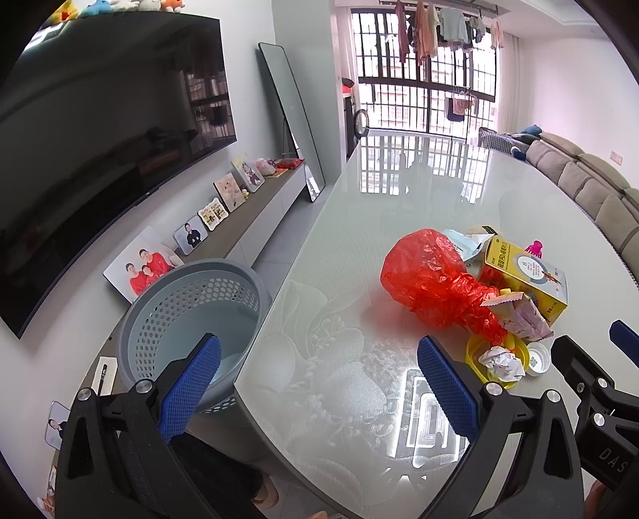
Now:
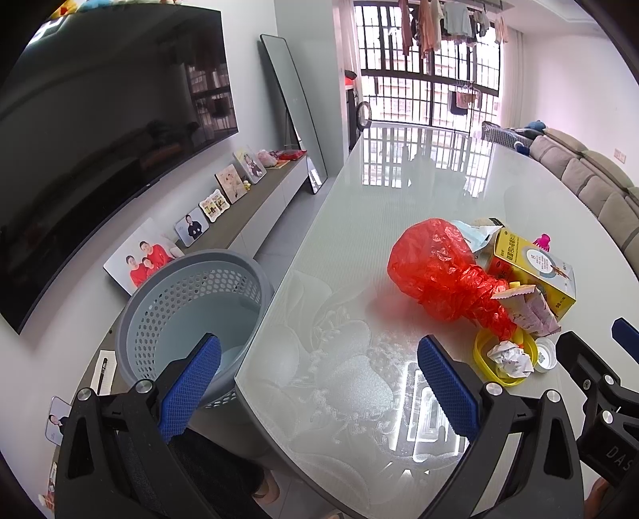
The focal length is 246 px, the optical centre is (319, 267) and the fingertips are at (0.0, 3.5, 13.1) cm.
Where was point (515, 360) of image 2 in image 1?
[506, 365]
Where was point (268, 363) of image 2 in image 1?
[266, 369]
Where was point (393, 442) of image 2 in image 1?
[391, 448]
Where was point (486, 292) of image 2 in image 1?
[476, 299]
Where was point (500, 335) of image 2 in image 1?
[491, 340]
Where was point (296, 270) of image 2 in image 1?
[293, 280]
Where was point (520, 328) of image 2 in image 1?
[511, 334]
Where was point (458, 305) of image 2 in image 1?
[450, 312]
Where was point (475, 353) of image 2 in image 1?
[467, 359]
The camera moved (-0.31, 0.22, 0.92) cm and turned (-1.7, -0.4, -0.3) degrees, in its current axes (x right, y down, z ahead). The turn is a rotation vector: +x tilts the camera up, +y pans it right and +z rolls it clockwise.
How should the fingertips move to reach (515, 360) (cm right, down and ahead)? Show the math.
Same point in image 1: (506, 365)
Lens distortion: too large to triangulate
Estimated depth ≈ 15.3 cm
Right of the camera ≈ 17.2 cm
Down from the camera ≈ 8.3 cm
Offset = (right, down, depth) - fingertips = (17.2, 8.3, 15.3) - (0.0, 3.5, 13.1) = (17.2, 4.8, 2.2) cm
Would closing now pinch that exact spot? no
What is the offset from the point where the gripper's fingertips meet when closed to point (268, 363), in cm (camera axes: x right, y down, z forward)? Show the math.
Same point in image 1: (266, 369)
Lens distortion: small
With the camera's turn undone = (266, 369) rotated by (1.7, 0.4, 0.3) degrees = (268, 360)
Parallax in y = 360 - 363 = -3 px, too small to triangulate
Estimated depth ≈ 21.5 cm
Right of the camera ≈ -4.8 cm
Down from the camera ≈ 9.1 cm
Offset = (right, down, depth) - fingertips = (-4.8, 9.1, 21.5) - (0.0, 3.5, 13.1) = (-4.8, 5.6, 8.4) cm
Would closing now pinch that exact spot? no
